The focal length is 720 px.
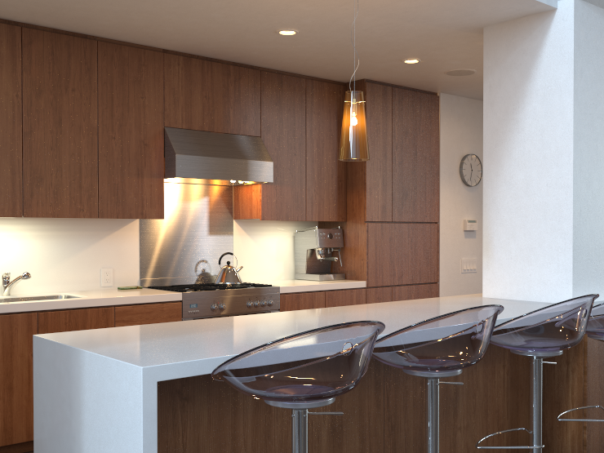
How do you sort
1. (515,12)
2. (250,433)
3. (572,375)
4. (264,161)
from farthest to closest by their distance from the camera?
(264,161) → (515,12) → (572,375) → (250,433)

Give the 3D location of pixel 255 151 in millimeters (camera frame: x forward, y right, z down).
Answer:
(5313, -341, -547)

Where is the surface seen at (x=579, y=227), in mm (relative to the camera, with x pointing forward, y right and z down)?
(3960, 1542, 4)

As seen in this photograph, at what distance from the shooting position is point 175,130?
4997 mm

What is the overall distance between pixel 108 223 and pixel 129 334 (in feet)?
7.84

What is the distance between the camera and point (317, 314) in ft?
11.4

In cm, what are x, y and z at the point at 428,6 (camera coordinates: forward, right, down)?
(399, 69, -121)

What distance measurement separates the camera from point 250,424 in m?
2.73

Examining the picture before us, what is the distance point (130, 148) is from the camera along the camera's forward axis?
15.7ft

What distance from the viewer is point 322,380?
1951 millimetres

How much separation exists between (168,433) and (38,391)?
0.62 meters

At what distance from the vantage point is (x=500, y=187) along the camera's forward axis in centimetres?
428

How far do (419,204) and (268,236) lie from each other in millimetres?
1347

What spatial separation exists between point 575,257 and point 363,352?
2331 millimetres

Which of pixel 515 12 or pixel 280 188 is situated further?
pixel 280 188

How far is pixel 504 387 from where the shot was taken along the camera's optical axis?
3771 mm

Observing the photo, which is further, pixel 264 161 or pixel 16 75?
pixel 264 161

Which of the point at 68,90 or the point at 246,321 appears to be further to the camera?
the point at 68,90

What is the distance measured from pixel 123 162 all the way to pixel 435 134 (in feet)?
9.45

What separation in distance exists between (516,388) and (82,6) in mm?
3163

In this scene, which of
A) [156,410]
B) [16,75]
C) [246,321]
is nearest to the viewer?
[156,410]

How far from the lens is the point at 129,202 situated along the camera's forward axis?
4.79 m

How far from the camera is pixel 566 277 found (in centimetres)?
393
